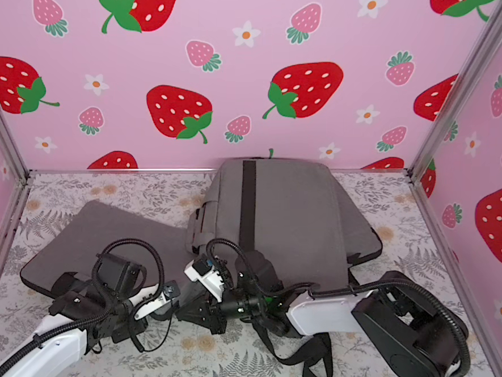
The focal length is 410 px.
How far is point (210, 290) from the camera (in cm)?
79.6
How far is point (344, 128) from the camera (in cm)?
116.5
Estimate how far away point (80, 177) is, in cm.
123.2
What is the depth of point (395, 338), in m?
0.504
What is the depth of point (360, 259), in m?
1.012
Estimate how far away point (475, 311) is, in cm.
100.6
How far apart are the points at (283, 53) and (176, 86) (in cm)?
27.8
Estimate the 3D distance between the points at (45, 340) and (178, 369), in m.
0.406
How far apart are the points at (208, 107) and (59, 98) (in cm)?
39.4
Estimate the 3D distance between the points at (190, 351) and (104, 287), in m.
0.330
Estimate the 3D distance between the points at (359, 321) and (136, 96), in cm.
79.9
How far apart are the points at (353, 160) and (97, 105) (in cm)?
76.5
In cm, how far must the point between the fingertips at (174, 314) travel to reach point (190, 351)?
10.4
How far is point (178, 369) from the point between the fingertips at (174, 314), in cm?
12.2
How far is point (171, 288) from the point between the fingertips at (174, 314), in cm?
13.1
